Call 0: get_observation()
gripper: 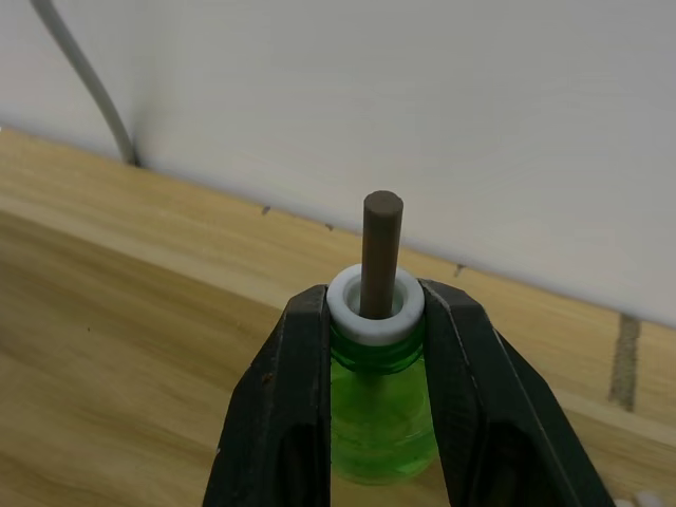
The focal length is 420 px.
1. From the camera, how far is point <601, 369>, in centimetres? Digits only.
16.2
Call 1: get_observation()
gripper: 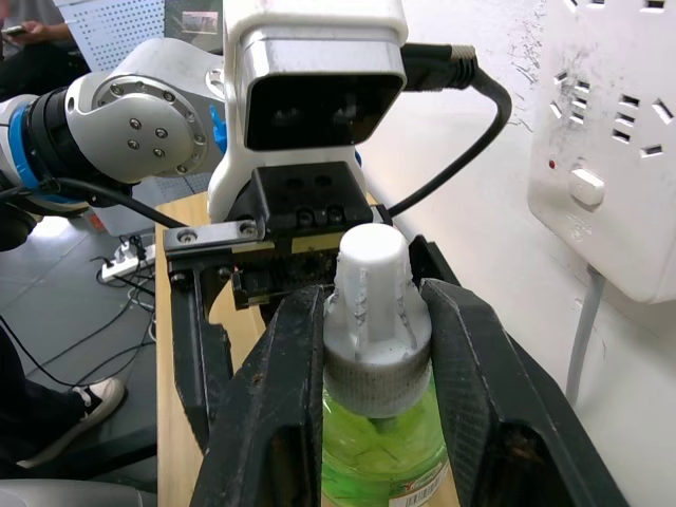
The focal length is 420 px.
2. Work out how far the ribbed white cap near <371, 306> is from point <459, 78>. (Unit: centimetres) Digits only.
10.4
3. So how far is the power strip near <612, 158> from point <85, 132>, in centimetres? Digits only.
24.4
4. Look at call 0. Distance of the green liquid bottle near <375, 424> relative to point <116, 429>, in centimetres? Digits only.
9.4
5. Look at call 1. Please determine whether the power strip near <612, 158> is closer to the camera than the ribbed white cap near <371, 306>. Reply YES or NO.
NO
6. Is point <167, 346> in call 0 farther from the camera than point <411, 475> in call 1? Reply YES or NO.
YES
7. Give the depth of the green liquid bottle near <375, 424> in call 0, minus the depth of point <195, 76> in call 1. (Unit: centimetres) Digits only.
-10.2
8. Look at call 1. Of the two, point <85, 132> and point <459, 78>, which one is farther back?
point <85, 132>
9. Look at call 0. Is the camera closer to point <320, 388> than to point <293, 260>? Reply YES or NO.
YES
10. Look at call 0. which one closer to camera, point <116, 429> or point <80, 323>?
point <116, 429>
